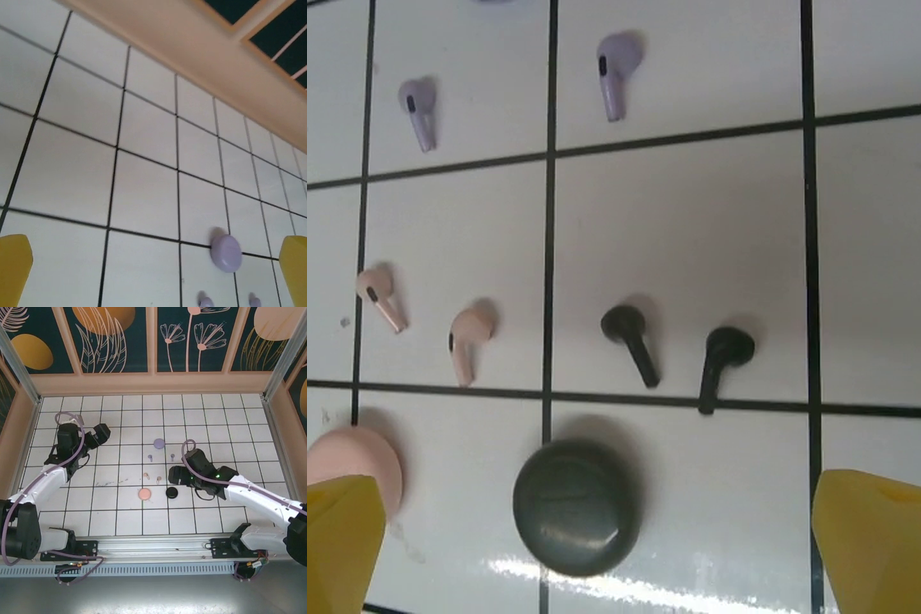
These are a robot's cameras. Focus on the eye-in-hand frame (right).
Question: If the jaws kept going straight ahead, would they pass within 2 in of the black earbuds seen at 631,338?
Answer: yes

Question: Gripper-to-round black case seen at 575,505 alignment offset, please. Answer in inches.
Answer: 0.2 in to the left; 2.7 in down

Question: Is the pink earbuds seen at 468,336 to your left, gripper-wise?
Answer: yes

